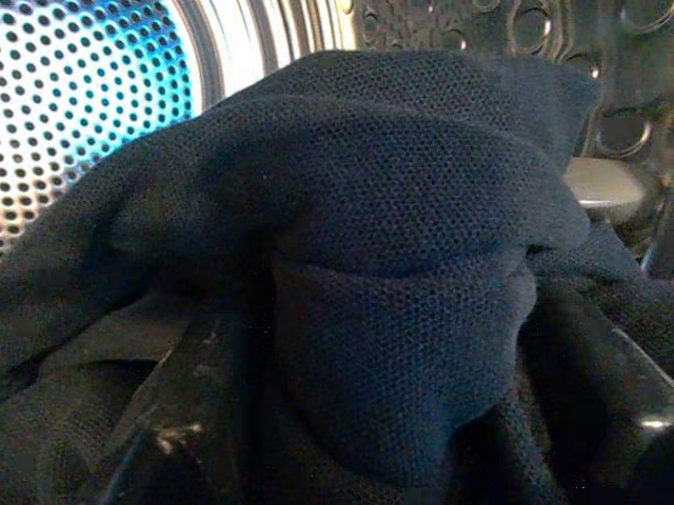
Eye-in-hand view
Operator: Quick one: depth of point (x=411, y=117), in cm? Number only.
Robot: 5.8
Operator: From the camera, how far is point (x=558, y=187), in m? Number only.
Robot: 0.065
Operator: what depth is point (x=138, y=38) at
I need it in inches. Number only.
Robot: 15.6
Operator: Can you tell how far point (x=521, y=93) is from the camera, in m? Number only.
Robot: 0.066
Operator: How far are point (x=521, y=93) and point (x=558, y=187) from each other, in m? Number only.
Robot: 0.016
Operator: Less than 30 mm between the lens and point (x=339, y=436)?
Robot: Nope.
